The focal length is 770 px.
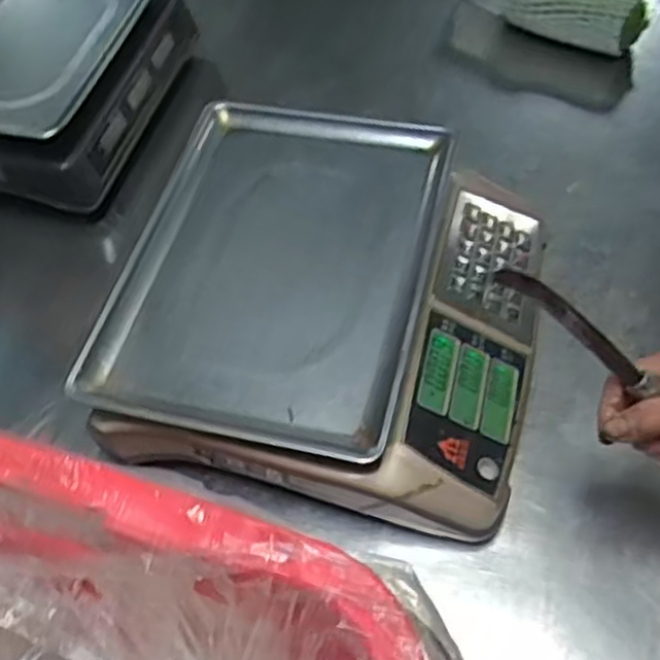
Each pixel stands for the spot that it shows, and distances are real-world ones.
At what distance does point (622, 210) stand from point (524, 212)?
4.61 inches

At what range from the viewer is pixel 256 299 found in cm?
61.9

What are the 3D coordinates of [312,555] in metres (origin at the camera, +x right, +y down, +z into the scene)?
(-0.007, 0.091, 0.309)

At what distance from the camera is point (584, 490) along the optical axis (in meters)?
0.619

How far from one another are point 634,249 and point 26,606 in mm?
639

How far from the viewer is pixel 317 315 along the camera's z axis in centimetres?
61.2

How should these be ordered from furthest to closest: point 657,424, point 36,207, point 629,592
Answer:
1. point 36,207
2. point 629,592
3. point 657,424

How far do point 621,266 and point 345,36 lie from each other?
2.536 ft

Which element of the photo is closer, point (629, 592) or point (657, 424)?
point (657, 424)

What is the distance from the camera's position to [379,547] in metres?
0.623

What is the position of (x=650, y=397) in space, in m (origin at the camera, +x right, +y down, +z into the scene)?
(0.197, 0.042, 0.469)

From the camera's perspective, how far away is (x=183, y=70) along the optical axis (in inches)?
36.60

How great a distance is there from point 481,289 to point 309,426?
0.693 ft

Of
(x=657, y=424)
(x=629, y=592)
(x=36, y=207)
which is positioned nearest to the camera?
(x=657, y=424)

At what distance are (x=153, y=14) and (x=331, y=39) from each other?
524mm

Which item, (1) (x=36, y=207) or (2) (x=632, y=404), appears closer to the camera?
(2) (x=632, y=404)

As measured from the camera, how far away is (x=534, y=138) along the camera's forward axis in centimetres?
84.6

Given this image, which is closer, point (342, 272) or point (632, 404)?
point (632, 404)

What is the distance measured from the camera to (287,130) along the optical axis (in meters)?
0.726

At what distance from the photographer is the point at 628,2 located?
2.951ft

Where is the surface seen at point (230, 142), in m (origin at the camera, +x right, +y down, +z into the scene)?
(-0.094, -0.176, 0.731)

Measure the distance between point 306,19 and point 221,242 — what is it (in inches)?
33.59

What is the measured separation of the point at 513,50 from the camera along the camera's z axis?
0.980 m
